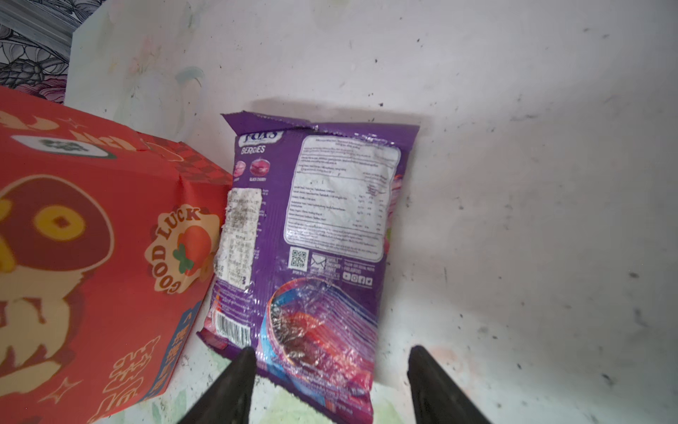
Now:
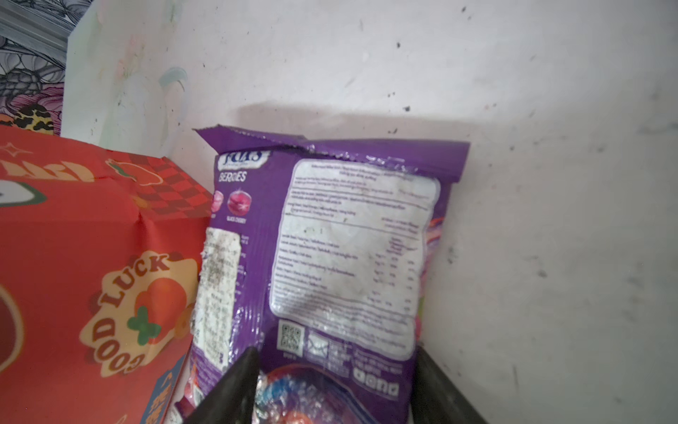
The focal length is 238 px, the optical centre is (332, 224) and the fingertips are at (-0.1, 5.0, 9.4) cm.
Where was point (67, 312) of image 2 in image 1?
[137, 235]
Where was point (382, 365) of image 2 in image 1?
[362, 266]
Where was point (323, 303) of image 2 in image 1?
[322, 231]
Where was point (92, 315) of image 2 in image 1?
[152, 241]
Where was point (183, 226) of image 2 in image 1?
[210, 189]
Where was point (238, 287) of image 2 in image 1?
[259, 226]
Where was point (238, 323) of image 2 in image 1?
[258, 252]
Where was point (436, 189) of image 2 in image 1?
[398, 155]
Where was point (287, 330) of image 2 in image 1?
[296, 254]
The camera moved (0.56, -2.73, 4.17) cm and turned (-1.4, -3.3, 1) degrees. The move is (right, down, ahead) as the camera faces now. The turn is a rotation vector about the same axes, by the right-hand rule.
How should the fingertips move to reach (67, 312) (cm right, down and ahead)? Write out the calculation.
In image 1: (137, 235)
Lens distortion: small
With the camera's turn undone = (137, 235) rotated by (1.4, 3.3, -1) degrees = (159, 232)
Shift in x = 159 − 67 = 92 px
Pixels from centre = 159 − 332 = -173 px
Depth = (focal length × move right − pixels from centre × move ahead) ÷ shift = (238 × 0.56 − (-173) × 4.17) ÷ 92 = (133.28 − (-721.41)) ÷ 92 = 854.69 ÷ 92 = 9.3 cm
Right of the camera ≈ -10.4 cm
Down from the camera ≈ 3.2 cm
From the fingertips = (right, down, depth) − fingertips = (-10.4, 3.2, 9.3) − (-0.1, 5.0, 9.4) = (-10.3, -1.8, -0.1) cm
Between the fingers? no
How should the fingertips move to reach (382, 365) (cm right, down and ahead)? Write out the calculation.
In image 1: (362, 266)
Lens distortion: small
With the camera's turn undone = (362, 266) rotated by (1.4, 3.3, -1) degrees = (377, 260)
Shift in y = 260 − 365 = -105 px
Pixels from centre = 260 − 224 = 36 px
Depth = (focal length × move down − pixels from centre × move ahead) ÷ shift = (238 × (-2.73) − 36 × 4.17) ÷ (-105) = (-649.74 − 150.12) ÷ (-105) = -799.86 ÷ (-105) = 7.6 cm
Right of the camera ≈ 1.6 cm
Down from the camera ≈ 4.2 cm
From the fingertips = (right, down, depth) − fingertips = (1.6, 4.2, 7.6) − (-0.1, 5.0, 9.4) = (1.7, -0.8, -1.8) cm
Between the fingers? maybe
